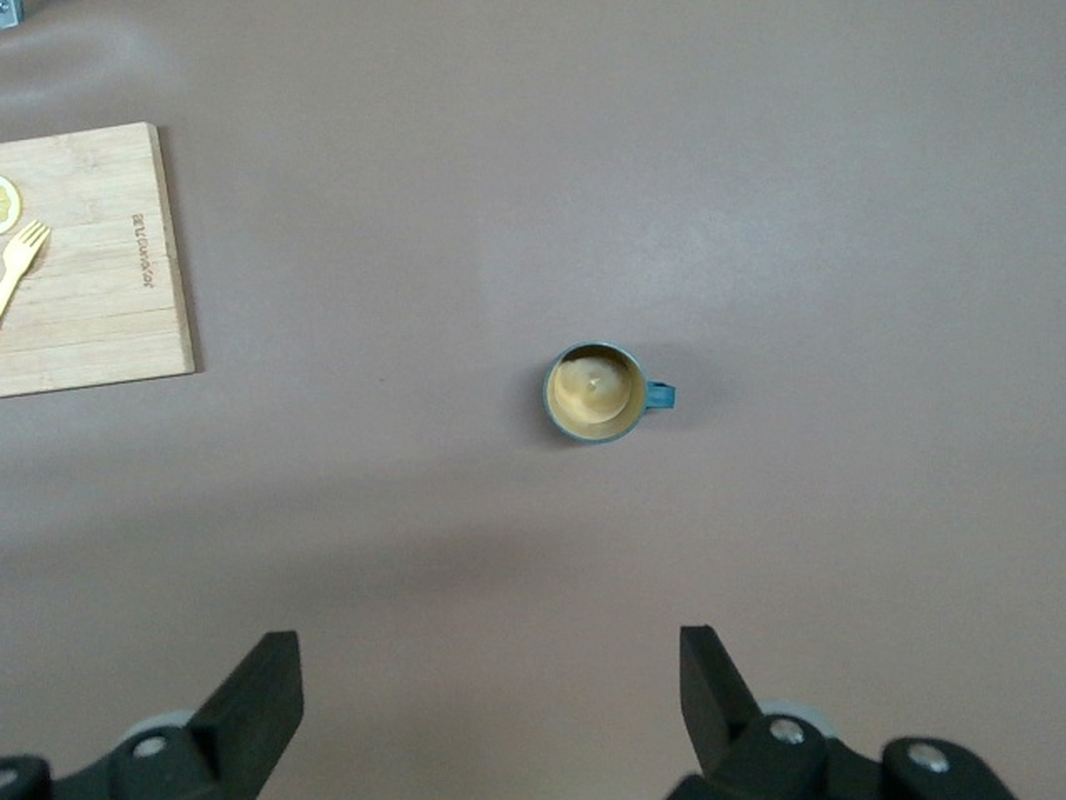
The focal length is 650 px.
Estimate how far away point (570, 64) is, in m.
0.58
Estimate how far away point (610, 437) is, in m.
0.59
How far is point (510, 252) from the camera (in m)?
0.60
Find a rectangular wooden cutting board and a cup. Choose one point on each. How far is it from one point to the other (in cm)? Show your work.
Rectangular wooden cutting board: pixel (94, 317), depth ≈ 62.0 cm
Cup: pixel (597, 390), depth ≈ 60.8 cm
Gap across the image ≈ 49.2 cm
Depth gap = 62.0 - 60.8 = 1.2 cm
Distance = √(gap across the image² + depth gap²) = √(49.2² + 1.2²) = 49.2 cm
